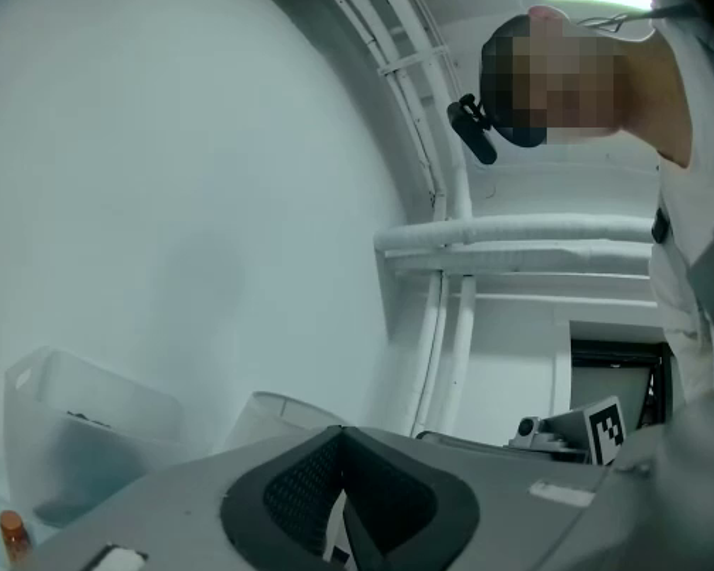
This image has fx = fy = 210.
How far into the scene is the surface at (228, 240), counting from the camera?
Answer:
The range from the camera to the surface at (228, 240) is 56.3 centimetres.
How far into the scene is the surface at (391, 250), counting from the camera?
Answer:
The range from the camera to the surface at (391, 250) is 132.5 centimetres.
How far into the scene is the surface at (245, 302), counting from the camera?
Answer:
The range from the camera to the surface at (245, 302) is 60.0 centimetres.
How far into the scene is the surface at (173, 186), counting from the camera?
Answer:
The range from the camera to the surface at (173, 186) is 42.3 centimetres.
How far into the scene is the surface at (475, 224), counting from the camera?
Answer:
The range from the camera to the surface at (475, 224) is 101.4 centimetres.
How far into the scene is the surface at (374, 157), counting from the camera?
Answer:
The range from the camera to the surface at (374, 157) is 138.2 centimetres.
